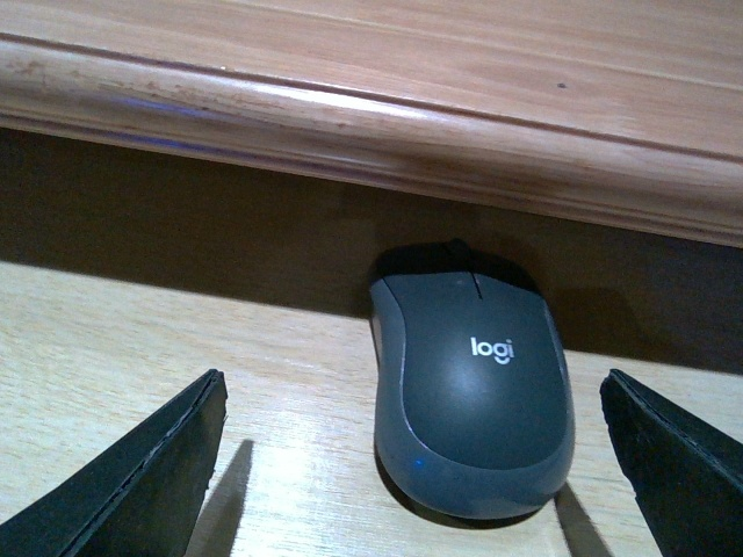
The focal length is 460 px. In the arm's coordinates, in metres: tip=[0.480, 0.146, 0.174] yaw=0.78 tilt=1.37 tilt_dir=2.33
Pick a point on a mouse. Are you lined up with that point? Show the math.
Mouse: at (470, 389)
Where the gripper would land, going straight down: (392, 443)
Error right in the image ≈ 0.019 m
Error up in the image ≈ 0.011 m
Image right, in the arm's axes = (cos(yaw), sin(yaw)) = (cos(0.78), sin(0.78)) = (0.711, 0.703)
Image up, in the arm's axes = (-sin(yaw), cos(yaw)) = (-0.703, 0.711)
Move = error right · image right + error up · image up = 0.019 · (0.711, 0.703) + 0.011 · (-0.703, 0.711) = (0.006, 0.021) m
New position = tip + move = (0.480, 0.146) + (0.006, 0.021) = (0.486, 0.167) m
Distance to move = √(0.006² + 0.021²) = 0.022 m
Lined up (within 0.02 m)? 0.022 ≥ 0.02, so no
